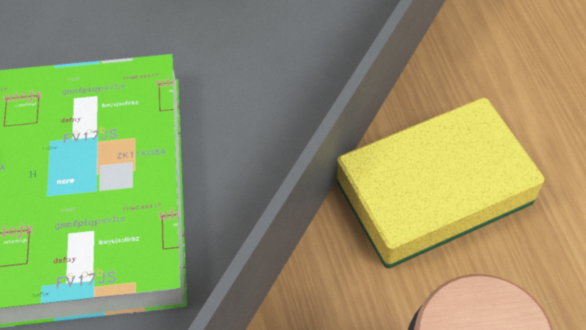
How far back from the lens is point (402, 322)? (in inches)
20.0 in

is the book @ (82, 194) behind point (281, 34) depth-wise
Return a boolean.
false

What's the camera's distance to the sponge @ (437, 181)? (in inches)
20.5 in

